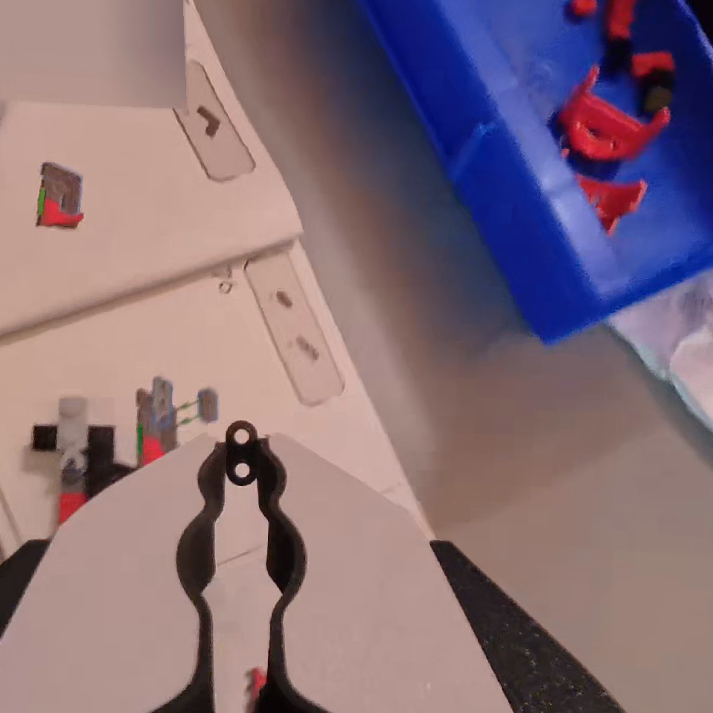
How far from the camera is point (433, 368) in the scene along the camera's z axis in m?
0.220

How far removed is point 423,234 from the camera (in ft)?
0.782

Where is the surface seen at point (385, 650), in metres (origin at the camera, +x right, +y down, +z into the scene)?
(0.004, 0.037, 0.072)

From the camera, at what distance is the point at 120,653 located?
0.065 metres

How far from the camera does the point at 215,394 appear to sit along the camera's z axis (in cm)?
19.3

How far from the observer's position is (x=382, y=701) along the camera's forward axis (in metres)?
0.065

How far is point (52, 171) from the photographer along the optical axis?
202 millimetres

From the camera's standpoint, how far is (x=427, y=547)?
3.62 inches

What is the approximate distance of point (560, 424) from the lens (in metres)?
0.227

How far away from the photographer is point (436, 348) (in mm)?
224
